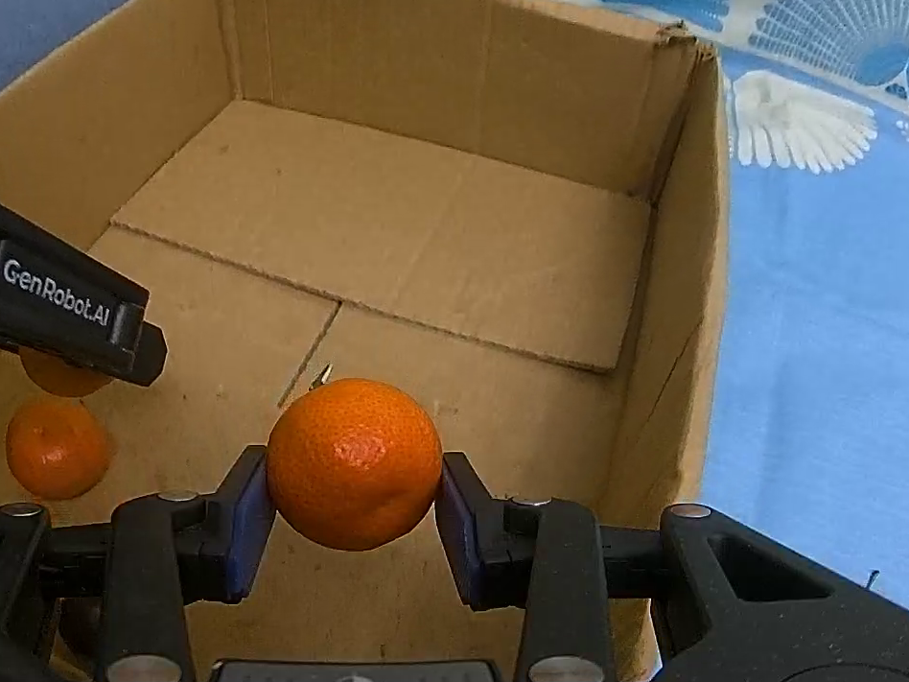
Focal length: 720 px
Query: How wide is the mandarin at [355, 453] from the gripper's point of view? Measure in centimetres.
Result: 3.2 centimetres.
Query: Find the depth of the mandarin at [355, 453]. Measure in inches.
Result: 4.9 inches.
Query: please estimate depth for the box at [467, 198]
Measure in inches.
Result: 14.7 inches.
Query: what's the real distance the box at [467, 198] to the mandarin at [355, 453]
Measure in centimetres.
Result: 26.9 centimetres.
